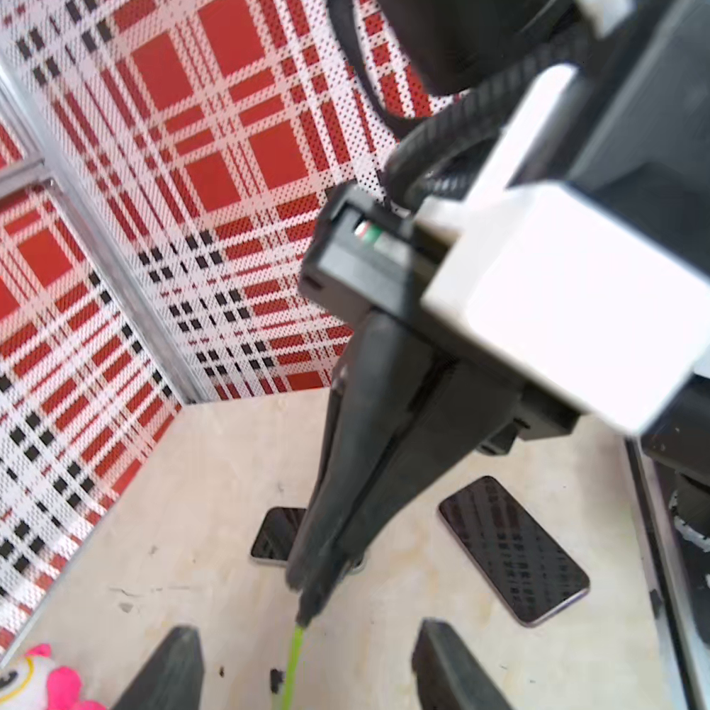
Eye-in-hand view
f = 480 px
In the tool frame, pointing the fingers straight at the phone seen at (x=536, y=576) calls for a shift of 205 mm right and 251 mm down.
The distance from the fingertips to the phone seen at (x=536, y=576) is 404 mm.
